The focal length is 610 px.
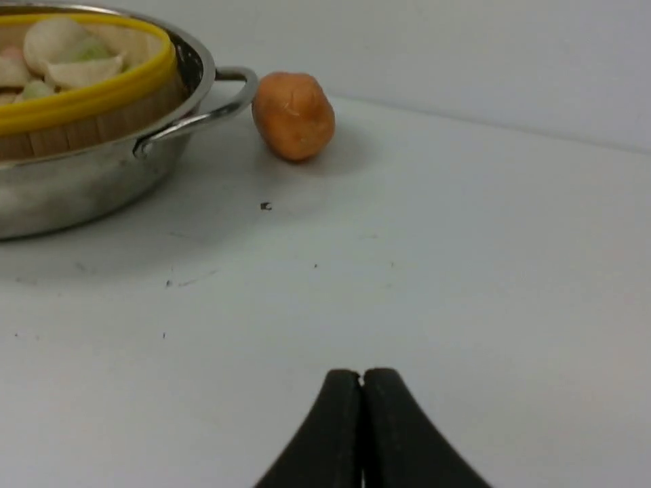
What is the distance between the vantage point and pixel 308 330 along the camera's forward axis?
34.2cm

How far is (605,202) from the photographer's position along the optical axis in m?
0.47

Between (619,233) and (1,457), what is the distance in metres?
0.40

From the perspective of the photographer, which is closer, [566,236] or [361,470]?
[361,470]

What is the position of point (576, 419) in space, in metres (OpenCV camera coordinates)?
(0.125, 0.087, 0.303)

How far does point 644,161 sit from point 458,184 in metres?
0.18

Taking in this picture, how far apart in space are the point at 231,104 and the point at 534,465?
0.27 metres

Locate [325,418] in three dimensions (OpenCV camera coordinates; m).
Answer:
(0.000, 0.027, 0.094)

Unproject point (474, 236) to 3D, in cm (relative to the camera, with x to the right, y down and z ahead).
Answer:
(10.3, -0.5, 42.1)

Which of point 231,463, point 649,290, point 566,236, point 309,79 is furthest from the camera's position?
point 309,79

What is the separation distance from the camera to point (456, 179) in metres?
0.48

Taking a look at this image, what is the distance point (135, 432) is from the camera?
0.29m

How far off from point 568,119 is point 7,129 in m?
0.45

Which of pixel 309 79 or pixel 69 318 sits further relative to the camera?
pixel 309 79

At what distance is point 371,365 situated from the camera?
0.32m

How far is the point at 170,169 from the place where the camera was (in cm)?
42.9

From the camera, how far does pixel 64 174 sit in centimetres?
34.9

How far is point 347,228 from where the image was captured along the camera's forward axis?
1.384 ft

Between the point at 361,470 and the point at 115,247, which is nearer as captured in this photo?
the point at 361,470

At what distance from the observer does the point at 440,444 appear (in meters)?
0.09

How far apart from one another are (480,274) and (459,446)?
13.3 centimetres

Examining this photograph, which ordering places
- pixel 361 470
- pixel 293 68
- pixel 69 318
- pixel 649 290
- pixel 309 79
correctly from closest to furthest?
pixel 361 470 → pixel 69 318 → pixel 649 290 → pixel 309 79 → pixel 293 68

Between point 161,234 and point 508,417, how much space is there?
24.2cm
